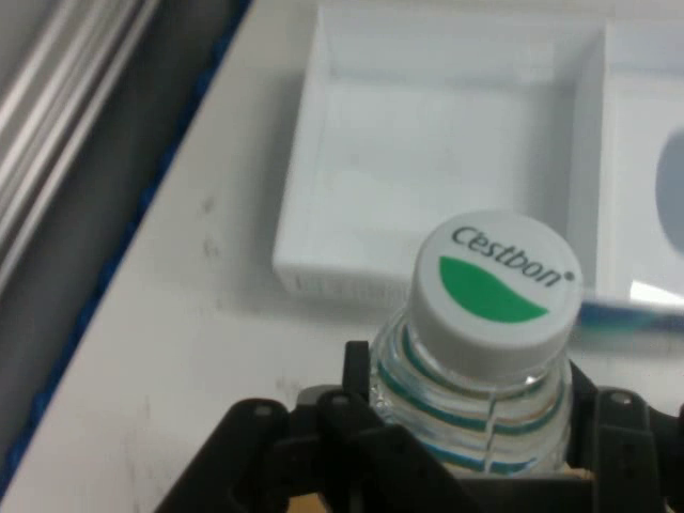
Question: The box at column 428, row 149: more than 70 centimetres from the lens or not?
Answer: No

